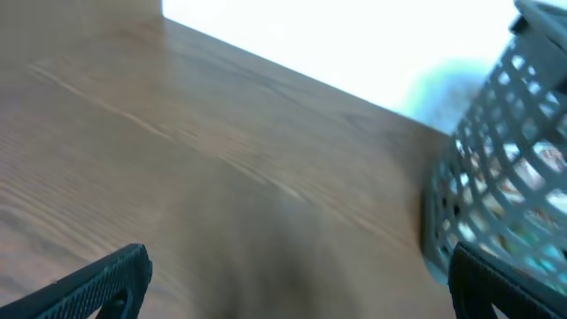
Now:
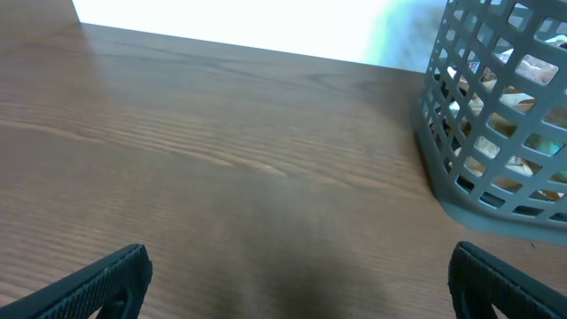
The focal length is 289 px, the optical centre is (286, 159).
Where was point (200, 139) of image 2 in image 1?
[245, 154]
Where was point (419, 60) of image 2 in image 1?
[447, 123]
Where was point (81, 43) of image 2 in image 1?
[161, 39]
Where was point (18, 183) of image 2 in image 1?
[106, 158]
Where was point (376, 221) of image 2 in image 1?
[367, 261]
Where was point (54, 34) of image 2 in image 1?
[142, 24]
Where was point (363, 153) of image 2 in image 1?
[373, 200]
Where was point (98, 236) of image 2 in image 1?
[159, 216]
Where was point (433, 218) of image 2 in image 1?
[414, 270]
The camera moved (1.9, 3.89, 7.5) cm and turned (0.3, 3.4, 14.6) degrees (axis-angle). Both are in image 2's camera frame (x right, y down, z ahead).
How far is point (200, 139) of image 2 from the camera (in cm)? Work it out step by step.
Same point in image 1: (245, 154)
Lens distortion: small
With the camera's turn undone = (245, 154) rotated by (-0.3, -3.4, -14.6) degrees = (228, 168)
Disparity in y = 168 − 139 = 29 px
Pixels from centre = 168 − 159 = 9 px
Depth = (focal length × move down − pixels from centre × move ahead) ÷ disparity = (289 × 3.89 − 9 × 7.5) ÷ 29 = (1124.21 − 67.5) ÷ 29 = 1056.71 ÷ 29 = 36.4 cm
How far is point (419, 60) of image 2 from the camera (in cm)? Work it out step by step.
Same point in image 1: (447, 123)
Lens distortion: small
With the camera's turn undone = (447, 123) rotated by (-0.3, -3.4, -14.6) degrees = (412, 89)
Disparity in y = 89 − 60 = 29 px
Pixels from centre = 89 − 159 = -70 px
Depth = (focal length × move down − pixels from centre × move ahead) ÷ disparity = (289 × 3.89 − (-70) × 7.5) ÷ 29 = (1124.21 − (-525)) ÷ 29 = 1649.21 ÷ 29 = 56.9 cm
